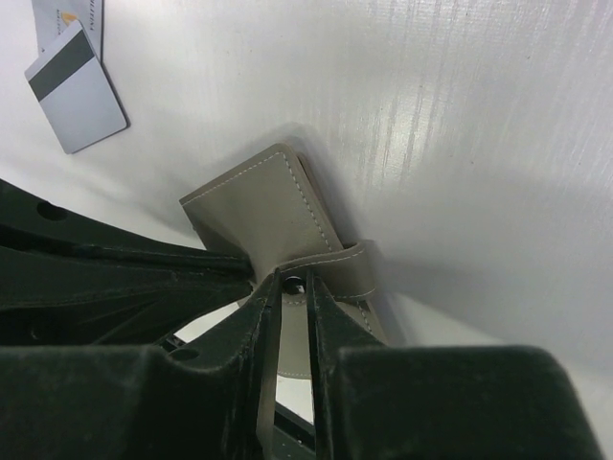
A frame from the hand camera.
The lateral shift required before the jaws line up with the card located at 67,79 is 13 centimeters to the left.
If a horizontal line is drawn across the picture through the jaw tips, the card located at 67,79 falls above it.
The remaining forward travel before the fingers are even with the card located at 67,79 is 12 centimeters.
